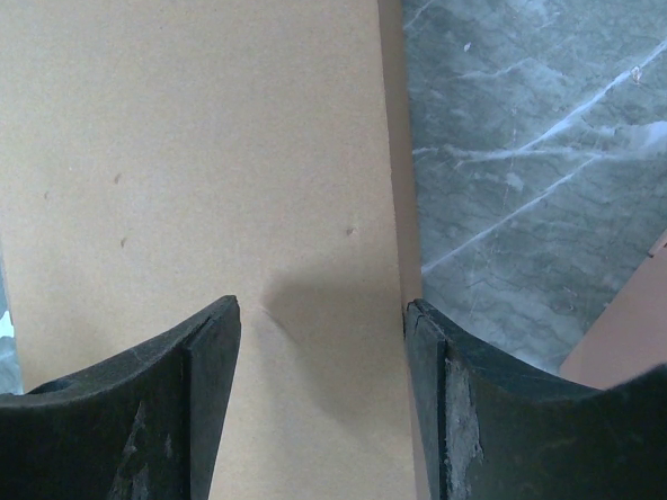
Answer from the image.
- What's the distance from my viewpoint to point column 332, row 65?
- roughly 14.1 centimetres
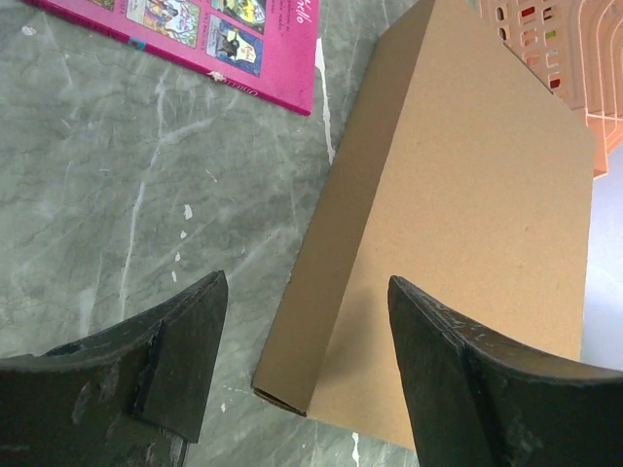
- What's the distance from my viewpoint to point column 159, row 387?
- roughly 8.4 centimetres
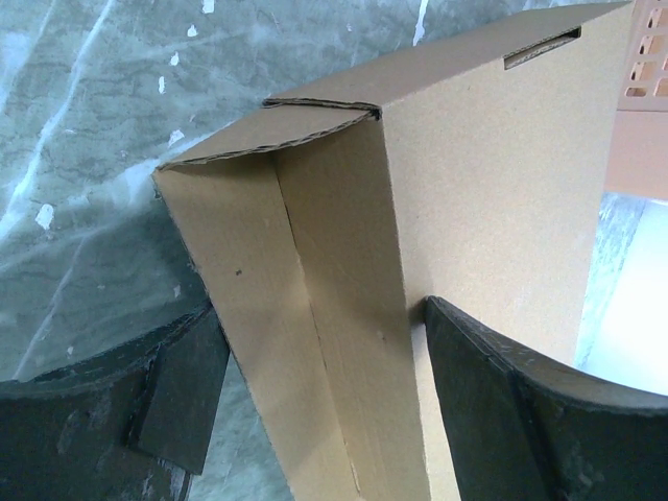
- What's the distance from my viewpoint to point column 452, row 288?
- roughly 15.3 centimetres
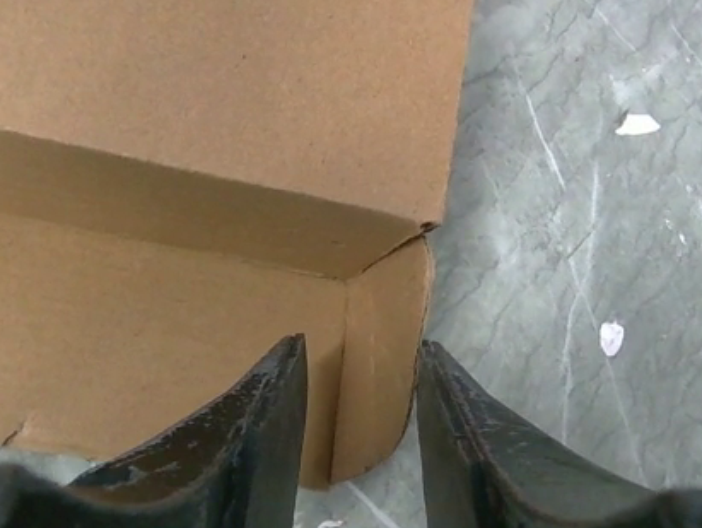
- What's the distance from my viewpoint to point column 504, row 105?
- roughly 20.7 centimetres
